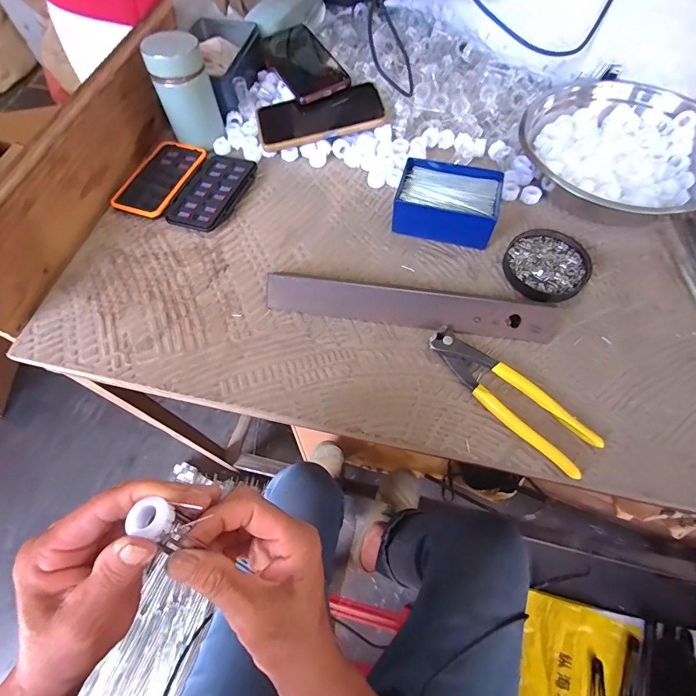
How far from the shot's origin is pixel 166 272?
0.447m

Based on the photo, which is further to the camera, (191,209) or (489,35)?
(489,35)

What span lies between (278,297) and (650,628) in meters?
1.184

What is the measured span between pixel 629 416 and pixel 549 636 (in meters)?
0.861

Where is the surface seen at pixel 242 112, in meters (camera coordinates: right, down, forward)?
(-0.149, -0.333, 0.561)

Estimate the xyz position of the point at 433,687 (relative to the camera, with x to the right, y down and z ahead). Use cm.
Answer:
(8.7, 34.7, 40.6)

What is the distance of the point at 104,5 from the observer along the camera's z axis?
1.784 ft

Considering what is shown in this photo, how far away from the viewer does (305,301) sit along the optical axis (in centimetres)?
40.9

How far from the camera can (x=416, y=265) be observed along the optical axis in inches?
17.25

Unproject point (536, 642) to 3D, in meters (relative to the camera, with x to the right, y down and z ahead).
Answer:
(0.436, 0.682, 0.920)

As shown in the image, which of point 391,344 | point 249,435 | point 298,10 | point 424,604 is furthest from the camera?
point 249,435

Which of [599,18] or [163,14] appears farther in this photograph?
[163,14]

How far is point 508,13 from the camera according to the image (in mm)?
506

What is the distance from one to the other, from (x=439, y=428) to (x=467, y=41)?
1.909 ft

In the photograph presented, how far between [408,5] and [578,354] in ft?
2.018

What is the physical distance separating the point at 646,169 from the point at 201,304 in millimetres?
519

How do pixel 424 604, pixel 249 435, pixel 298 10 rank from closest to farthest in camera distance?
pixel 424 604 → pixel 298 10 → pixel 249 435

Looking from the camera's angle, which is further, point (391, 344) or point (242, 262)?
point (242, 262)

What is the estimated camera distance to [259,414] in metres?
0.365

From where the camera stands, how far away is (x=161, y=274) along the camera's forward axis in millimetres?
445

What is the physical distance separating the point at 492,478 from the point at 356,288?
2.645 ft

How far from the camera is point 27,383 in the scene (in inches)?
47.90

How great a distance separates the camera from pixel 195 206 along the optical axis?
48.2 centimetres
